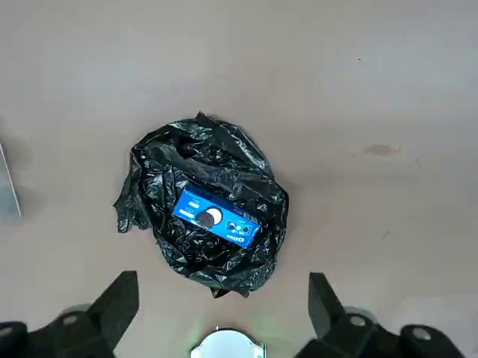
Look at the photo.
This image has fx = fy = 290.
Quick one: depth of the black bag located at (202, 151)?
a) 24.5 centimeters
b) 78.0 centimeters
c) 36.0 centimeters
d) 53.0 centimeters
d

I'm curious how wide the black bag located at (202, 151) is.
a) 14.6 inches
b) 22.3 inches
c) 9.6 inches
a

